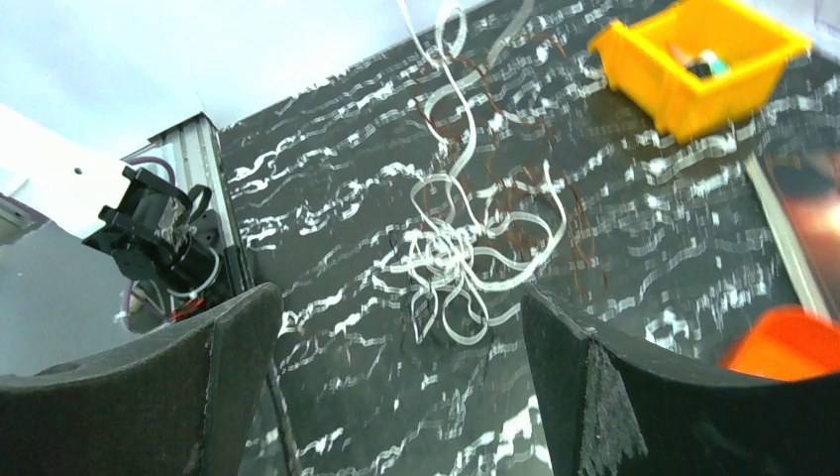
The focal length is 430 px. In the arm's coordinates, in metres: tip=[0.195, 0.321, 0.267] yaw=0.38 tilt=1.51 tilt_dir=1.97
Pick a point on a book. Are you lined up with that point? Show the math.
Book: at (794, 178)
Going straight down, the gripper lands at: (479, 441)
Gap right in the picture ≈ 0.316 m
Gap up in the picture ≈ 0.204 m
Picture right, in the arm's axes = (cos(yaw), sin(yaw)) = (cos(0.38), sin(0.38)) = (0.929, 0.371)
Picture up, in the arm's axes = (-sin(yaw), cos(yaw)) = (-0.371, 0.929)
Move = gap right × picture right + gap up × picture up = 0.316 × (0.929, 0.371) + 0.204 × (-0.371, 0.929) = (0.218, 0.307) m
New position = tip + move = (0.195, 0.321) + (0.218, 0.307) = (0.413, 0.628) m
Length of the move = √(0.218² + 0.307²) = 0.377 m
Lined up (within 0.02 m)? 0.377 ≥ 0.02, so no
